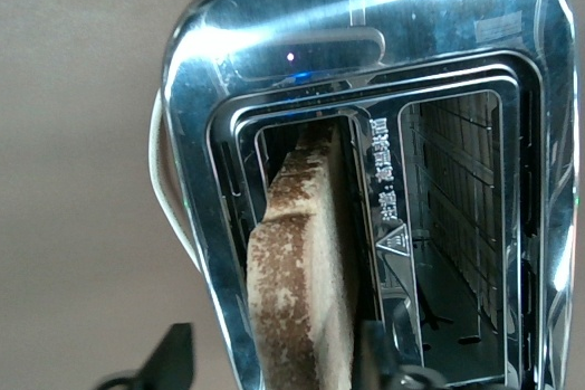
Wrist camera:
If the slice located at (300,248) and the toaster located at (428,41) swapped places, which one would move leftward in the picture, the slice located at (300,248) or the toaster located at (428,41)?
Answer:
the toaster
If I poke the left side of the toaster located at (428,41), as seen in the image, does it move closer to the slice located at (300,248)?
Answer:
no
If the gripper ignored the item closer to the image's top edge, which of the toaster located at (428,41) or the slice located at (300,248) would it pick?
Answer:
the slice
